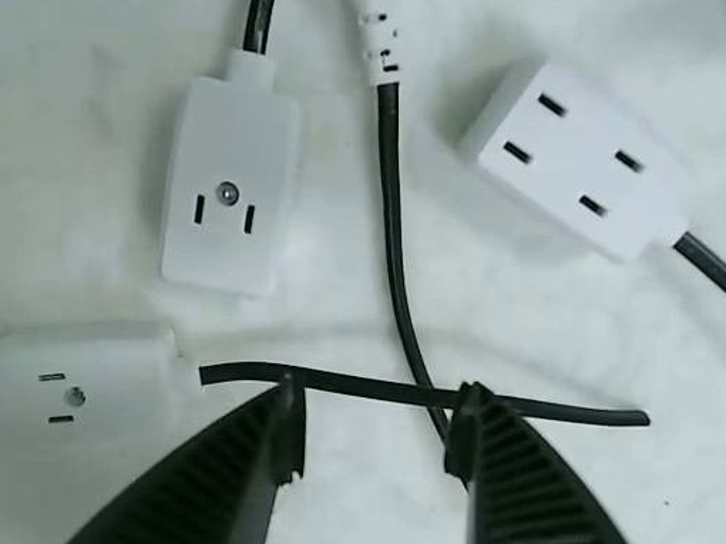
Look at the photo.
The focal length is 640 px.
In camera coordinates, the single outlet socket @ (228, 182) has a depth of 15 cm.
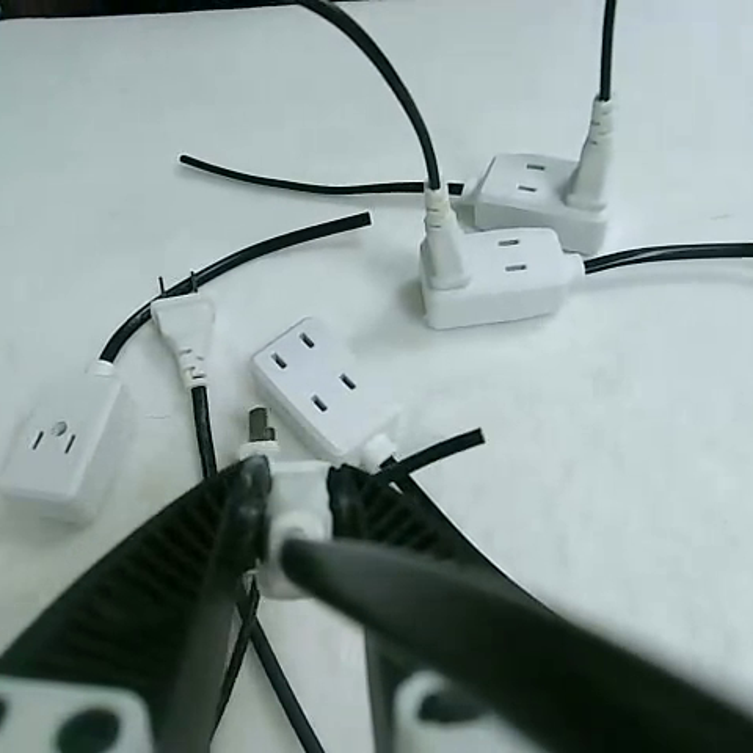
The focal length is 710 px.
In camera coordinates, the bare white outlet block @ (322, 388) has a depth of 23 cm.
